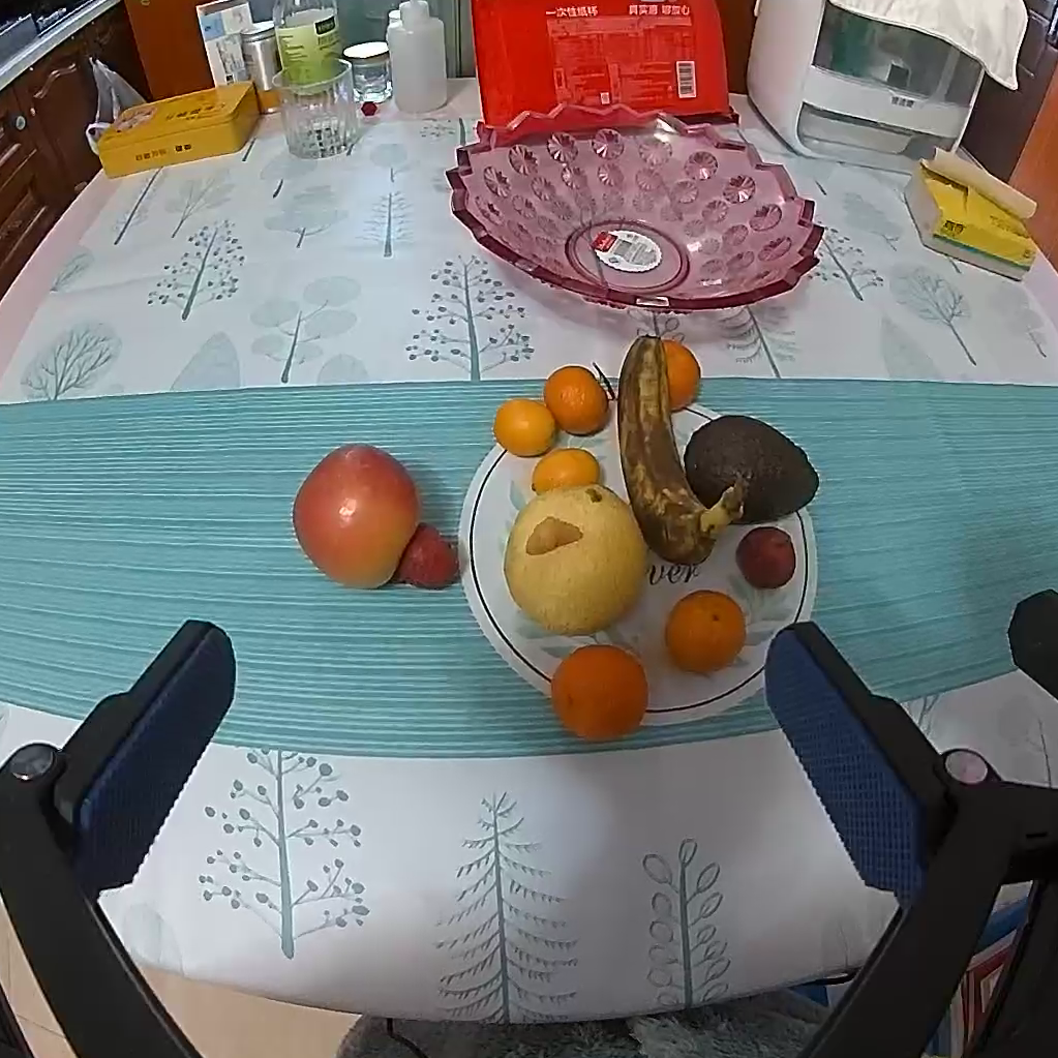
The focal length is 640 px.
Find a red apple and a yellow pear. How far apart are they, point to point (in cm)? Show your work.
Red apple: pixel (355, 515), depth ≈ 28.7 cm
Yellow pear: pixel (575, 560), depth ≈ 27.6 cm
Gap across the image ≈ 10.1 cm
Depth gap = 28.7 − 27.6 = 1.1 cm
Total distance = √(gap across the image² + depth gap²) = √(10.1² + 1.1²) = 10.2 cm
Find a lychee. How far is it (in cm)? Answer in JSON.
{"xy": [427, 556], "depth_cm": 30.8}
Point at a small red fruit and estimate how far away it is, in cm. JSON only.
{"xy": [766, 556], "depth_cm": 30.6}
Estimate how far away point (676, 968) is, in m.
0.21
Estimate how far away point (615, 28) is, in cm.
52.4
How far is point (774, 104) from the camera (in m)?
0.59
